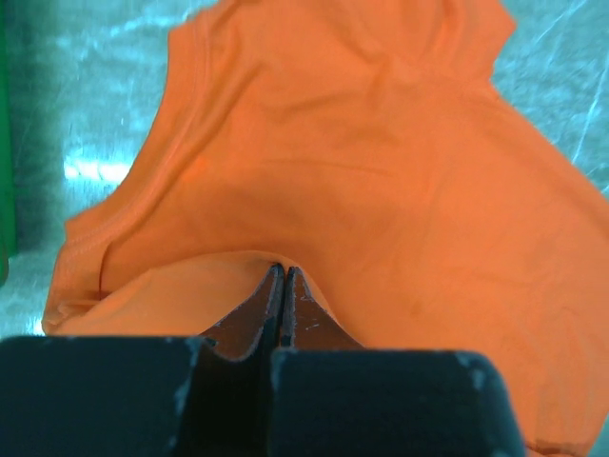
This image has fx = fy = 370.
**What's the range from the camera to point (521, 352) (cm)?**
Looks like 40.9 cm.

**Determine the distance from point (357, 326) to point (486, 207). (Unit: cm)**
Around 17.9 cm, point to point.

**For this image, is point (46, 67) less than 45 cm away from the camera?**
Yes.

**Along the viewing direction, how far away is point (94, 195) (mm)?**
Around 272 mm.

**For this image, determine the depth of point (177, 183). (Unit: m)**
It's about 0.287 m away.

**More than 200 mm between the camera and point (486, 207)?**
Yes.

